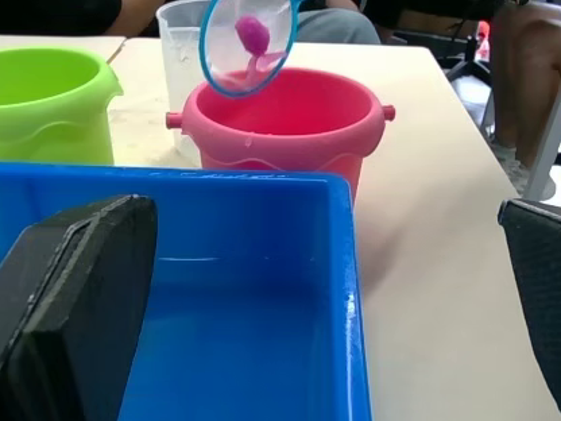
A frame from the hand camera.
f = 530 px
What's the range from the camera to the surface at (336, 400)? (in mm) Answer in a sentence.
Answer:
From the lens, the surface at (336, 400) is about 163 millimetres away.
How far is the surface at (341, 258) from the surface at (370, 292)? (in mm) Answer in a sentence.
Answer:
Taking depth into account, the surface at (341, 258) and the surface at (370, 292) are 99 millimetres apart.
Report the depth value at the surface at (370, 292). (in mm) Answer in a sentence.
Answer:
The surface at (370, 292) is at a depth of 311 millimetres.
